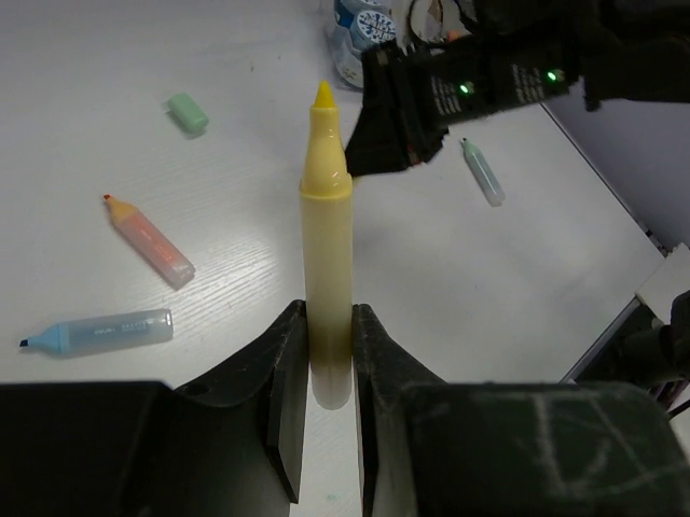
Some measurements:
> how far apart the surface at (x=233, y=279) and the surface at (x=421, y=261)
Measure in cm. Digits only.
20.6
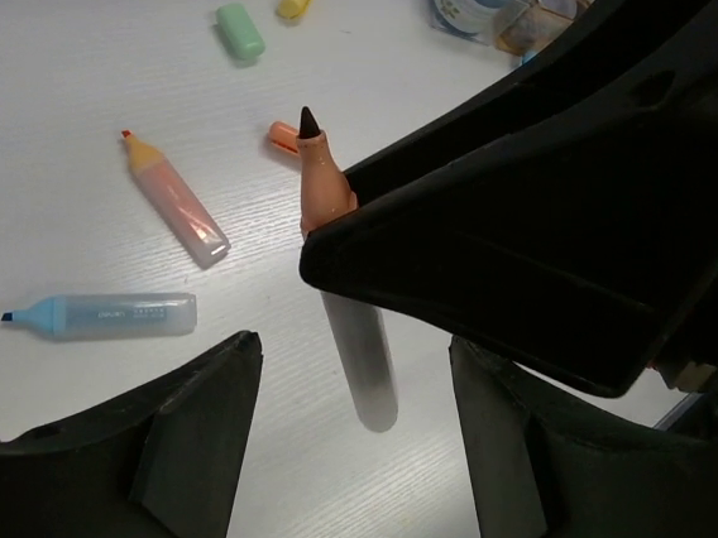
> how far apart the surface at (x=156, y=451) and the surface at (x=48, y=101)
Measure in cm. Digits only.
32.0
